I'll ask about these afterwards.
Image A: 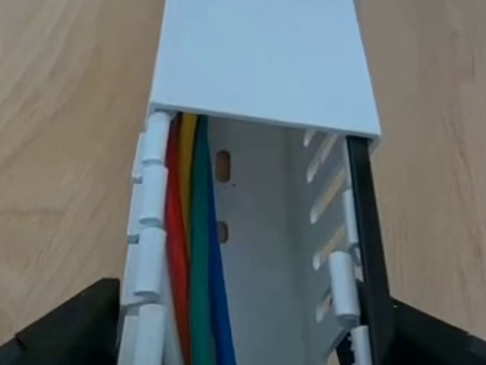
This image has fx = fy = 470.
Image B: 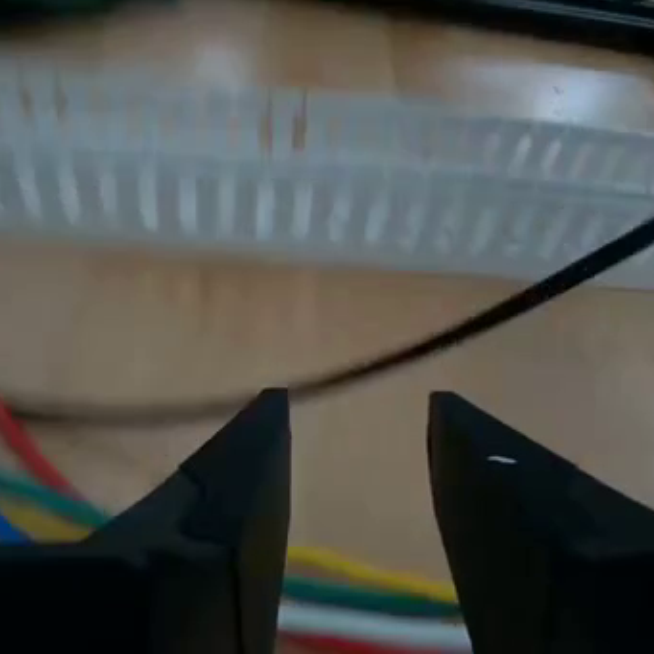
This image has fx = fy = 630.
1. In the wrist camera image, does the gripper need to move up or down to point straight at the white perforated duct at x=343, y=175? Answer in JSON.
{"estimate": "up"}
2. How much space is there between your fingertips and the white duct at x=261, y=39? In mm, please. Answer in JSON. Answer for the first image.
{"estimate_mm": 63}
